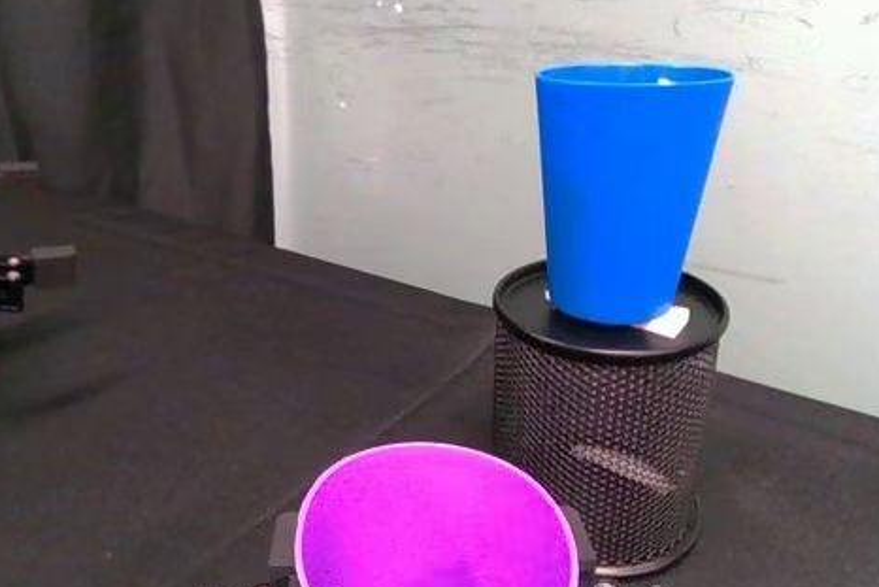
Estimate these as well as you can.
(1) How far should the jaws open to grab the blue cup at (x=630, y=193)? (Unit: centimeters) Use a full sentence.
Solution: In reality, the blue cup at (x=630, y=193) is 5.1cm wide.
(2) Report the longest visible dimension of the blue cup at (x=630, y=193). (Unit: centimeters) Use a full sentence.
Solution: Tip to tip, the blue cup at (x=630, y=193) measures about 9.6cm.
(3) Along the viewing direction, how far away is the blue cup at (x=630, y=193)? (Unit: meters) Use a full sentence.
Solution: The camera sees the blue cup at (x=630, y=193) at a depth of 0.232m.
